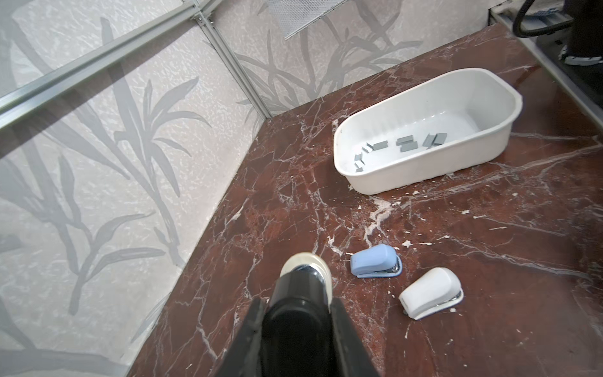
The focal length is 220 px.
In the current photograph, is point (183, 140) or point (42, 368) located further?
point (183, 140)

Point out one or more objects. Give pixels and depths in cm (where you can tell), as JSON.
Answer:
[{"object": "large stapler", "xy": [305, 259]}, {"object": "staples", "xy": [408, 144], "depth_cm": 39.5}, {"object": "tub", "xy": [425, 169], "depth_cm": 31.3}]

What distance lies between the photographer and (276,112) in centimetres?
90.1

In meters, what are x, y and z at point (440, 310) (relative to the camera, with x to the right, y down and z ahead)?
(0.147, 0.121, 0.232)

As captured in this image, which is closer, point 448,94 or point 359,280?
point 359,280

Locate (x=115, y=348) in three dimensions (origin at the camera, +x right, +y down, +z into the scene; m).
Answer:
(-0.365, 0.293, 0.419)

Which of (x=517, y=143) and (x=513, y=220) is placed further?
(x=517, y=143)

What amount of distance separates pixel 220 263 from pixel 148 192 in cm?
24.3

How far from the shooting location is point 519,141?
304 millimetres

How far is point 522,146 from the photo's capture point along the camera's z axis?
11.69 inches

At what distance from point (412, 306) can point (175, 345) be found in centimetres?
40.2

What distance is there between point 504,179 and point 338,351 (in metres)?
0.335

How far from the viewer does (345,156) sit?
0.422m

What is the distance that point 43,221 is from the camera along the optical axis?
0.368 meters

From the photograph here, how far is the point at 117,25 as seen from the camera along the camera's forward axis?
50.3cm

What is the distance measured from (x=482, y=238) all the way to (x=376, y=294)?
137mm

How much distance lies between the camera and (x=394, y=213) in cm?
33.2

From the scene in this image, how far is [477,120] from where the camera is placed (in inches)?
13.89
